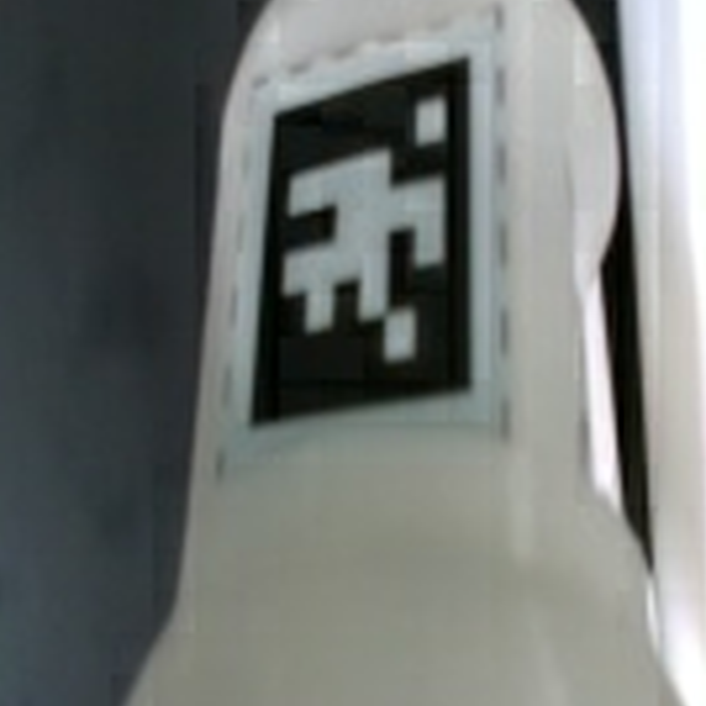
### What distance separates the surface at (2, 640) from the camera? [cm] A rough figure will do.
21 cm

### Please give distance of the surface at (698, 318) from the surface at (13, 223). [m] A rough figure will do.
0.15 m

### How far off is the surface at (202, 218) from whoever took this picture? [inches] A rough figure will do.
8 in

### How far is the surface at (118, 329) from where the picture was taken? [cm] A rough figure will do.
20 cm

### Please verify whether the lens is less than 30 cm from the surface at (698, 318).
yes

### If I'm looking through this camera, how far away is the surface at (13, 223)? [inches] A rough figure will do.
7 in

